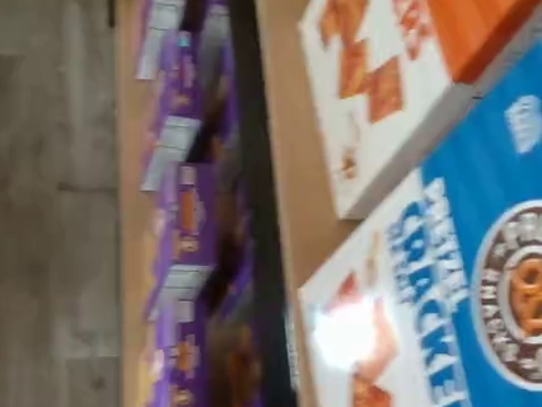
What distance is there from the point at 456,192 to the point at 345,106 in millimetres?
166

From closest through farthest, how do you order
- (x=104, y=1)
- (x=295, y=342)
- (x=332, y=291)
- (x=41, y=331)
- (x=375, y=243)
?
(x=375, y=243)
(x=332, y=291)
(x=295, y=342)
(x=41, y=331)
(x=104, y=1)

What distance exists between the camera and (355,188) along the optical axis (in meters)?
0.41

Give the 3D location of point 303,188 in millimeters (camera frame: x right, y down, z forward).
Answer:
(19, -8, 439)

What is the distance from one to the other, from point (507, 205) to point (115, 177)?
3.451 feet

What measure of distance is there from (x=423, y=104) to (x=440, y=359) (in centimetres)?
12.7

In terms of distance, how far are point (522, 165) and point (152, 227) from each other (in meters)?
0.82

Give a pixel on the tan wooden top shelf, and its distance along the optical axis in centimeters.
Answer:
[288, 171], 44.2 centimeters

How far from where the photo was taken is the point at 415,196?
0.962ft

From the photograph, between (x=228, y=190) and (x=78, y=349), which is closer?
(x=78, y=349)

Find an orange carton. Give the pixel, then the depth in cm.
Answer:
(448, 32), 32.7 cm

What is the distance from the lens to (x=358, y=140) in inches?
16.07

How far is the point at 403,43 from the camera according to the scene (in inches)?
14.30

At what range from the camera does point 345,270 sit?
1.144ft

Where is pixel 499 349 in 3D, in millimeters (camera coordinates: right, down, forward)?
(73, 46, 239)

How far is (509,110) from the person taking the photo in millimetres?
242

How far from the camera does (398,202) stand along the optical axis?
1.000 feet

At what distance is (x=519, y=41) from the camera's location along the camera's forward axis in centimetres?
30.0
